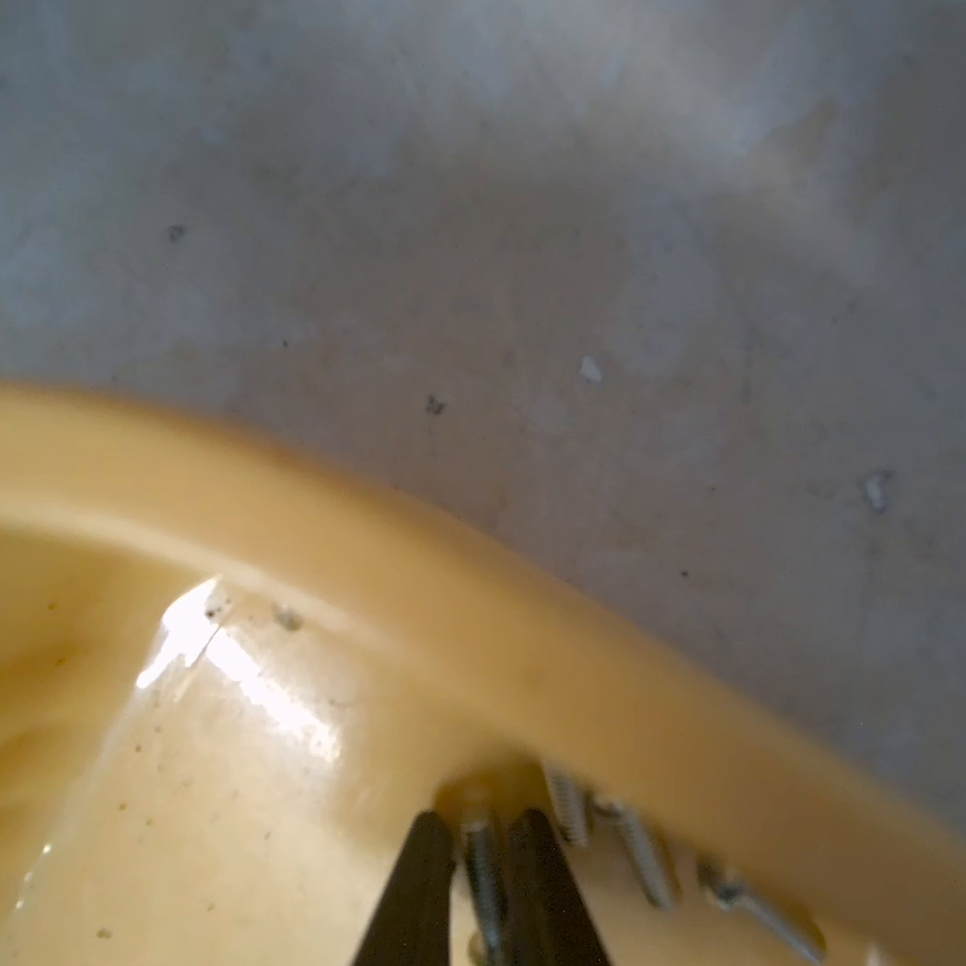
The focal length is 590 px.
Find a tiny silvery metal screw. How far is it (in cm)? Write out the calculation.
Location: (725, 887)
Edge pixels: (696, 868), (824, 958)
Span in pixels = sqrt((824 - 696)^2 + (958 - 868)^2) = 156 px
Physical span: about 2.4 cm
Distance = focal length * physical span / span in pixels = 590 * 2.4 / 156 = 9.1 cm
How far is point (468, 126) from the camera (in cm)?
7.8
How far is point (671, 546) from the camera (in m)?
0.09
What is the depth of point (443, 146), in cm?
7.9
